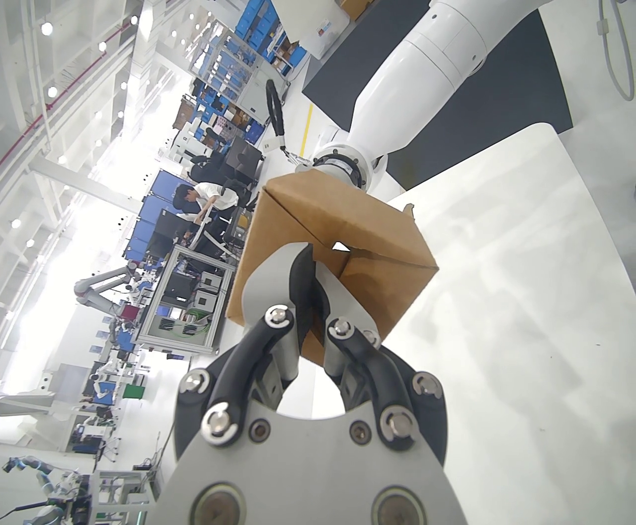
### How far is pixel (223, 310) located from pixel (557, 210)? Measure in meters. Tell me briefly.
Just about 3.46 metres.

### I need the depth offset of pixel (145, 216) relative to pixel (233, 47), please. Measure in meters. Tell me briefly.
0.91 metres behind.

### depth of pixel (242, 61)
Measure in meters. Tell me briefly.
5.16 metres or so.

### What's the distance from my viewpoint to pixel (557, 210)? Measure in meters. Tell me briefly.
About 0.35 metres.

